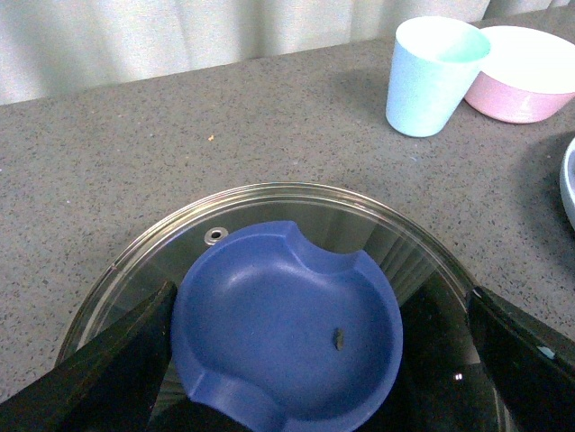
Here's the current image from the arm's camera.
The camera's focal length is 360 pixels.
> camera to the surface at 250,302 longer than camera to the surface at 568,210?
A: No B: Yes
A
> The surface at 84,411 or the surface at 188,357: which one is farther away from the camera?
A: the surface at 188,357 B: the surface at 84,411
A
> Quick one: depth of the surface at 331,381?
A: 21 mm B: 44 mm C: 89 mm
C
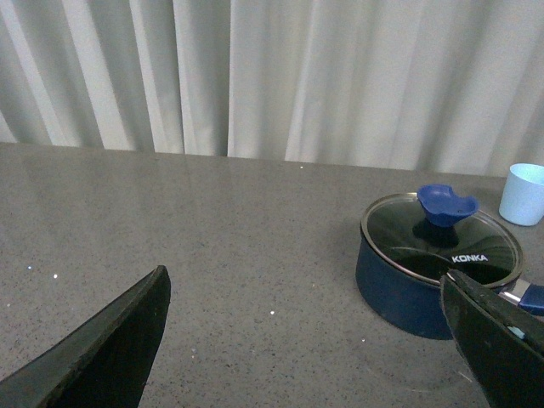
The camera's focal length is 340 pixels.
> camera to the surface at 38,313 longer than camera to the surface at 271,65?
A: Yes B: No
B
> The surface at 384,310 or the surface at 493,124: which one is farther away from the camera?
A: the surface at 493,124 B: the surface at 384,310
A
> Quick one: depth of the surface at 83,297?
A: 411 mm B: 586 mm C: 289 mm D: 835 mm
A
